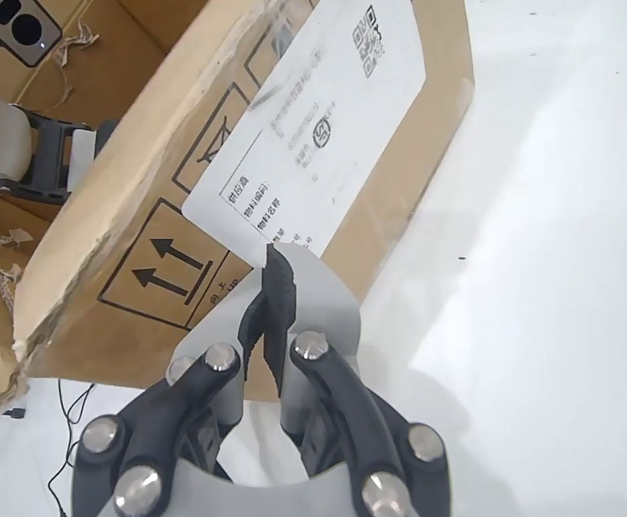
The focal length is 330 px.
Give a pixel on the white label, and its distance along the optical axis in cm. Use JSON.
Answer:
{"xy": [316, 122], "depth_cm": 12.1}

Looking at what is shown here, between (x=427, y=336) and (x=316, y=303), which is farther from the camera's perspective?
(x=427, y=336)

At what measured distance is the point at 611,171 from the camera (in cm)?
17.4

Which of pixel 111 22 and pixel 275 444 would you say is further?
pixel 111 22

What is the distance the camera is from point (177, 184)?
0.089 metres

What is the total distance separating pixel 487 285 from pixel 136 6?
374 millimetres

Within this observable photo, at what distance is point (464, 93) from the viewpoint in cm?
20.8

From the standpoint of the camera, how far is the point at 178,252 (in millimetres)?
96

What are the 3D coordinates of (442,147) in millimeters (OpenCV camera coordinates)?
(78, -68, 210)

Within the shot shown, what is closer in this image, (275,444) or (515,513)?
(515,513)

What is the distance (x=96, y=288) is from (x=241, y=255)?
1.90 inches

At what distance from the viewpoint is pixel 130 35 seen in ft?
1.012

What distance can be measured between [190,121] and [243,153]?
0.020 meters

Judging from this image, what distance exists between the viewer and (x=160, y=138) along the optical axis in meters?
0.082

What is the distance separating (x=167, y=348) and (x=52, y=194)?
0.372ft

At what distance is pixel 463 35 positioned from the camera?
18.1cm

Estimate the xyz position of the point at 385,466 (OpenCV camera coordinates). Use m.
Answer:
(0.014, 0.039, 0.061)

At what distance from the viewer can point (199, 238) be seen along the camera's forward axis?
0.100 metres
